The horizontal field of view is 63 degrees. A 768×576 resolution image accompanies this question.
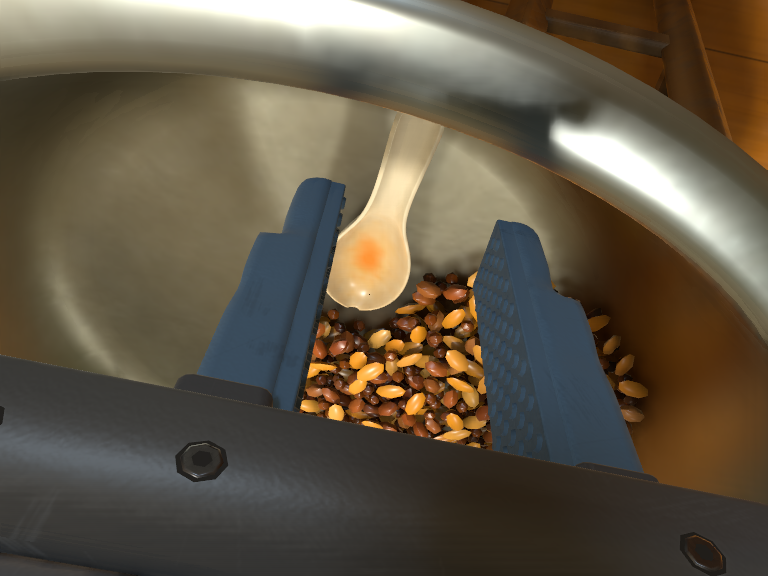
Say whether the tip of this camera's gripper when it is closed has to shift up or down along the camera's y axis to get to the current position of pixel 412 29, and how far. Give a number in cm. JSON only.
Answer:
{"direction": "up", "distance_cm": 3.3}

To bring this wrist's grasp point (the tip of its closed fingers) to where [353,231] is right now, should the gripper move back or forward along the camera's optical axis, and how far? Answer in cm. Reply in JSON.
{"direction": "forward", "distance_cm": 13.0}

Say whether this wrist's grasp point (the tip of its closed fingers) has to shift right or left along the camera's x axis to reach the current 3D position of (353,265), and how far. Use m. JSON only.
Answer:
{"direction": "left", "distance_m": 0.022}

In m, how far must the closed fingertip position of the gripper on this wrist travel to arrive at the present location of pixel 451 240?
0.152

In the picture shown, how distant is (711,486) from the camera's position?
0.265 m

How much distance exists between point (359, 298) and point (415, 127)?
15.1 cm

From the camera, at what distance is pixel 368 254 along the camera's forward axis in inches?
11.87

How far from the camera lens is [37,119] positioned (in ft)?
0.815

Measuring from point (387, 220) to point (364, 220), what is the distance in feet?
0.035

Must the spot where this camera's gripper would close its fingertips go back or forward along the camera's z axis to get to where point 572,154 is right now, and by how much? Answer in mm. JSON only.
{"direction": "back", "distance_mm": 27}

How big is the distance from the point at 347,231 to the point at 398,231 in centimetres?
2.3

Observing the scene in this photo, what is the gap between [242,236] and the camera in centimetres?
31.2

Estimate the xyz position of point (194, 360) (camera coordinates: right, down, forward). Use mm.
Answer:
(-115, 44, 382)

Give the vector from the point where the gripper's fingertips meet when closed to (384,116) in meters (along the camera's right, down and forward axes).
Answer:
(-0.007, -0.059, 0.109)

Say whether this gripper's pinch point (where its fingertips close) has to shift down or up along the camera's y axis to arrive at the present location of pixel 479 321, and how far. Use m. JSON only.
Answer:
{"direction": "down", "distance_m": 0.020}

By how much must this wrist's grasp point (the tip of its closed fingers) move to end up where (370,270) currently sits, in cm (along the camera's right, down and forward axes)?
(-1.4, 0.4, 16.1)

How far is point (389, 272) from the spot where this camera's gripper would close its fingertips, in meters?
0.154

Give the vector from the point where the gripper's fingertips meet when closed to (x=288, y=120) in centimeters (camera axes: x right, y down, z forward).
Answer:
(-4.7, -5.9, 11.4)

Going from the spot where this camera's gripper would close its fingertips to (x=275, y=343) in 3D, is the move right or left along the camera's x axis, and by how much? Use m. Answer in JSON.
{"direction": "left", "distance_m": 0.023}

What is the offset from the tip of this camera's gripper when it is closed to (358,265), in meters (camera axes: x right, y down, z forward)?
(-0.019, 0.001, 0.158)
